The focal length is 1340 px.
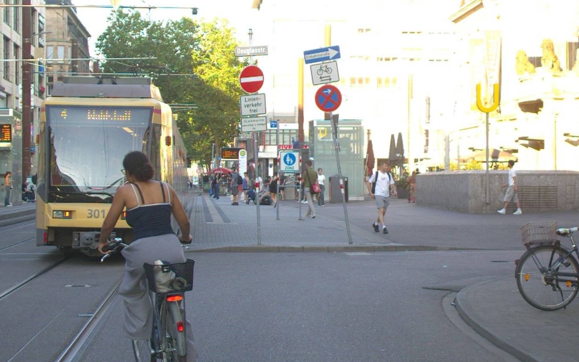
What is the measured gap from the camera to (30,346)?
39.9 ft

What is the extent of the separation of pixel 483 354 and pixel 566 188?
35.5 metres

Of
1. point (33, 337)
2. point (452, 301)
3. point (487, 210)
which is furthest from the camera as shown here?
point (487, 210)

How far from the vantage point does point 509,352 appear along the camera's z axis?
40.7ft

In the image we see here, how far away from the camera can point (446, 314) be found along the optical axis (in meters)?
15.7

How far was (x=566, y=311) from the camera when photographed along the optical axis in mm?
14734

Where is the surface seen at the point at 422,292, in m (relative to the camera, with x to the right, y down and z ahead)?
(1.83, 1.52, 18.35)

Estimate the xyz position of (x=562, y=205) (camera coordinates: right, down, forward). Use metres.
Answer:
(9.49, 0.86, 46.67)

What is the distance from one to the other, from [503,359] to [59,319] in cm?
521

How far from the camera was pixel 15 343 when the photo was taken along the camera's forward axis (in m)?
12.4

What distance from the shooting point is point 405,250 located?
2794 centimetres

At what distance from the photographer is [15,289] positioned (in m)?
18.5

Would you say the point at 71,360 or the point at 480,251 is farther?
the point at 480,251

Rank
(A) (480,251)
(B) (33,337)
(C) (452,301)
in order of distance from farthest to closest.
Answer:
(A) (480,251) → (C) (452,301) → (B) (33,337)

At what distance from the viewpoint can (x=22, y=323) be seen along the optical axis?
1403 cm

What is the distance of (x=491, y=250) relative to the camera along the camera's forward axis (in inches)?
1125

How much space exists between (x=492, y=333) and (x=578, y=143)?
67321 millimetres

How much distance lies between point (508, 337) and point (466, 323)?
1.75 metres

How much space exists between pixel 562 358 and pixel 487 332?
238 cm

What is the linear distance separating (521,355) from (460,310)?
4.10m

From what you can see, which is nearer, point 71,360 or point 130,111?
point 71,360

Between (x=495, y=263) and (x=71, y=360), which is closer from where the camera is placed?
(x=71, y=360)

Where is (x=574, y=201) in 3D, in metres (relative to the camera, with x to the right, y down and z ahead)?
(9.92, 0.72, 46.72)
